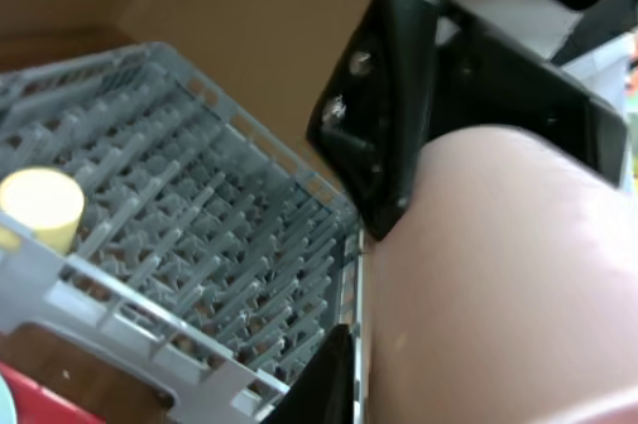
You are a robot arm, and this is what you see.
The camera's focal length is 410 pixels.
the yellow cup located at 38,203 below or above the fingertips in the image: above
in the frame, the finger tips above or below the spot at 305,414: above
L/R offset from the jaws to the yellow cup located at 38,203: 274 mm to the left
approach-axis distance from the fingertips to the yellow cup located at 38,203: 219 mm
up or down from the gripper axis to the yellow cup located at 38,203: down
